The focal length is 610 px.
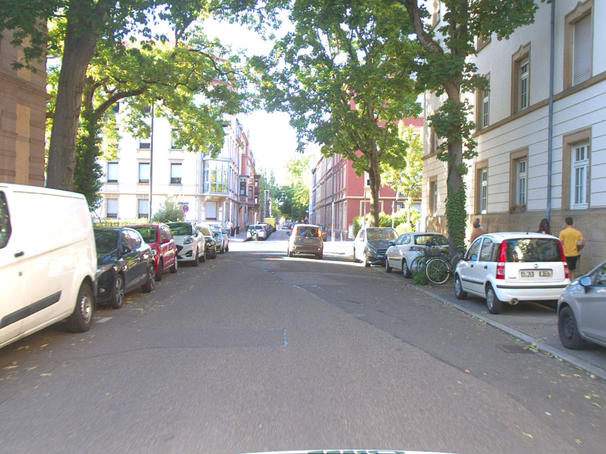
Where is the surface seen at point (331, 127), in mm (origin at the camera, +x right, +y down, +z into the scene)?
(1500, -4979, 32044)

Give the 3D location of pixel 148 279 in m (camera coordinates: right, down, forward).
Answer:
(-3.43, 1.12, 13.73)

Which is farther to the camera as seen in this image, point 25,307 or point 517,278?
point 517,278

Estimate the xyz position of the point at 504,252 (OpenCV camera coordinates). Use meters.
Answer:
(3.87, 0.47, 11.64)

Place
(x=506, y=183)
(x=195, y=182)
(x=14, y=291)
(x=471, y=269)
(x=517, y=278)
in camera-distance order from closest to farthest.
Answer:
(x=14, y=291) → (x=517, y=278) → (x=471, y=269) → (x=506, y=183) → (x=195, y=182)

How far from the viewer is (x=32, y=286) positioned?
6.99 meters

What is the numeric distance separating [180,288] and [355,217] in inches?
1680

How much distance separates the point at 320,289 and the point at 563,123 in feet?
27.5

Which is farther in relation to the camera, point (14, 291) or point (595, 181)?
point (595, 181)

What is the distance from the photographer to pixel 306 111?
33.3m

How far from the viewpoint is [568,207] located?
54.0ft

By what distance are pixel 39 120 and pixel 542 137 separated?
21167 millimetres

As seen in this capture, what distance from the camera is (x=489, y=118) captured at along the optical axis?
22.7 metres

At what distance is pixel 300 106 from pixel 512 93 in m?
11.4

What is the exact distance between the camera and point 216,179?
196 ft

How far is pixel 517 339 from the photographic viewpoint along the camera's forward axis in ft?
29.8

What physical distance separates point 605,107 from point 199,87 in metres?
19.7

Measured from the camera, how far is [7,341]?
646cm

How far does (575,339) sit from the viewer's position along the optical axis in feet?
27.1

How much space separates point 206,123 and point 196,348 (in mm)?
31601

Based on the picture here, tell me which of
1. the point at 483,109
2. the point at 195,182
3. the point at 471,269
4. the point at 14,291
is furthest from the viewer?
the point at 195,182

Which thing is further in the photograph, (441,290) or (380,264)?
(380,264)

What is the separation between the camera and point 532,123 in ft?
61.7
